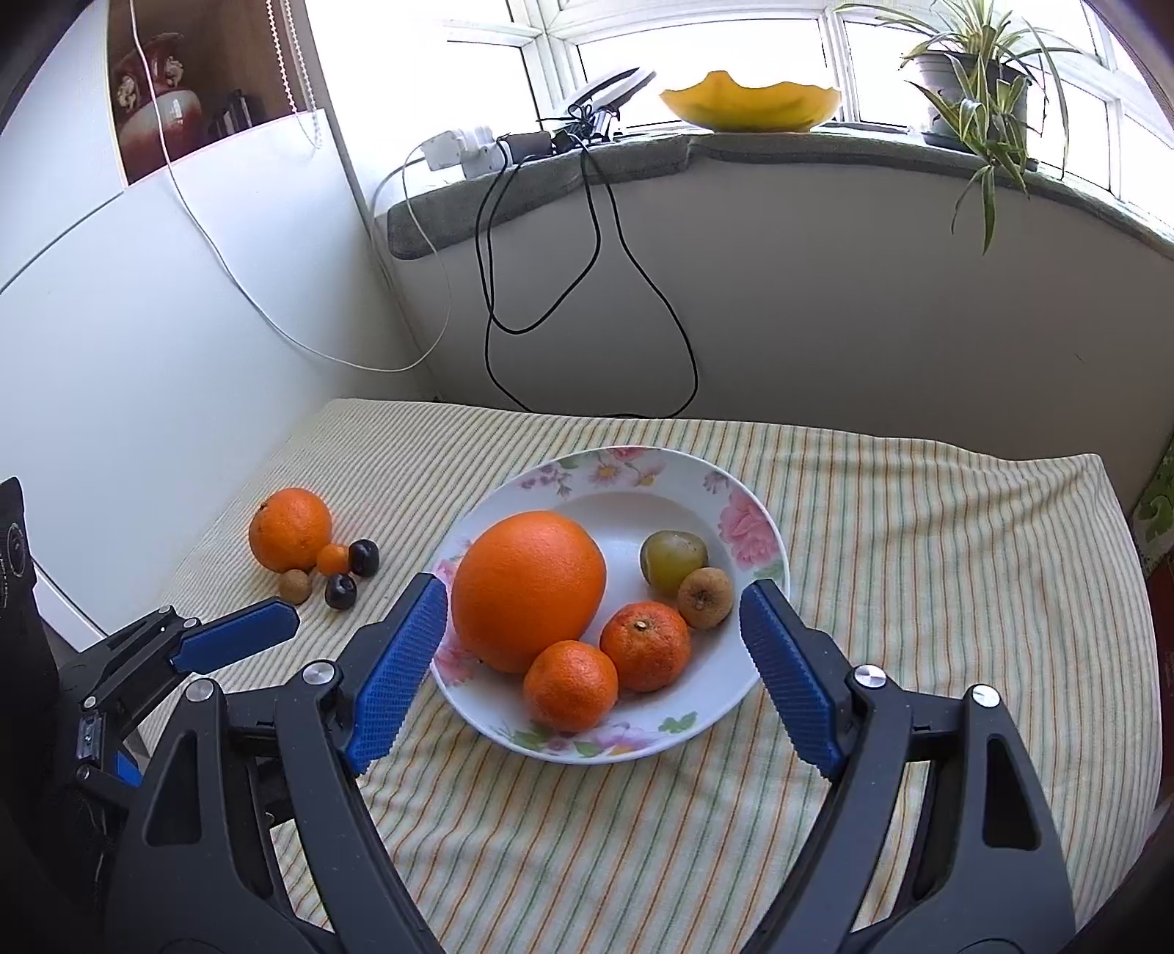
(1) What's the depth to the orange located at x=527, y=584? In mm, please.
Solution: 173 mm.
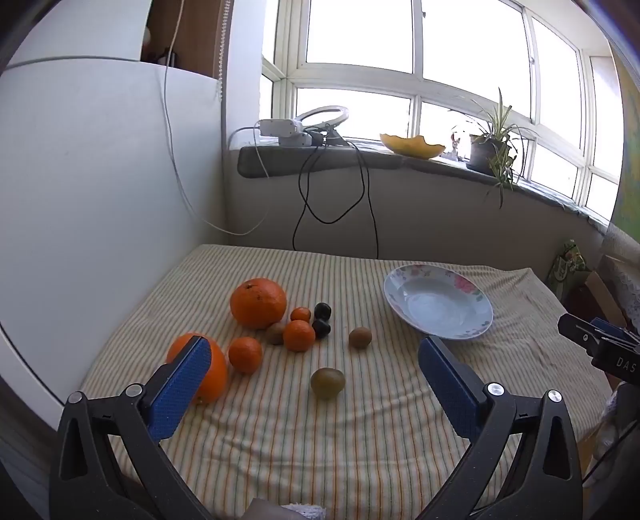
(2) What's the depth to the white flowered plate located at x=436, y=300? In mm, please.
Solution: 357 mm.
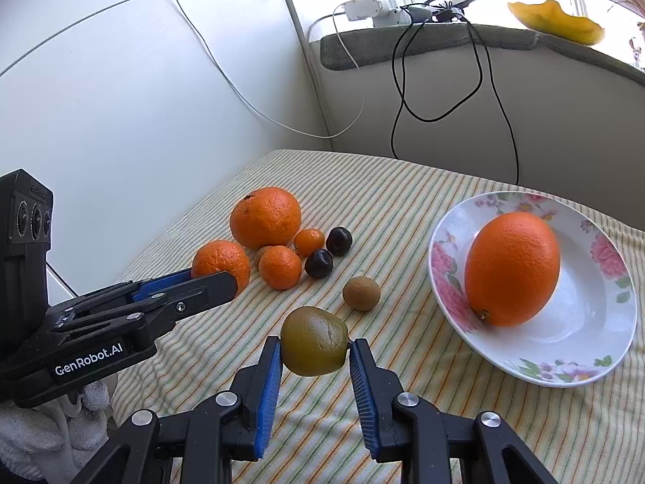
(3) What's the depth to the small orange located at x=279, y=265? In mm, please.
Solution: 226 mm.
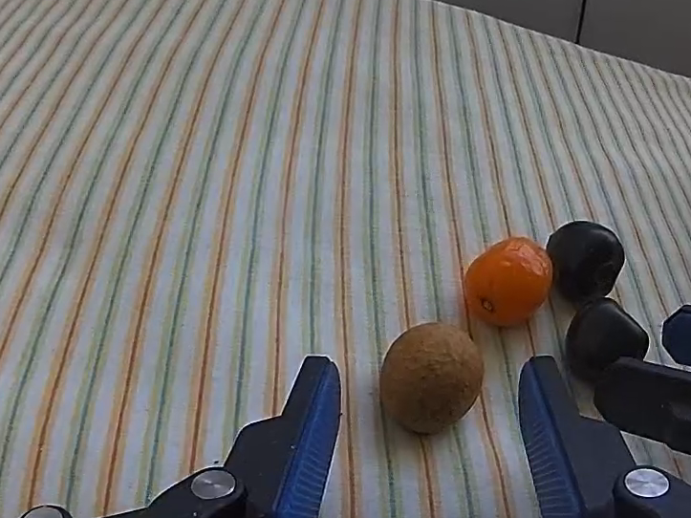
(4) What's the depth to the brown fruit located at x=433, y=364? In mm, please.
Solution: 136 mm.
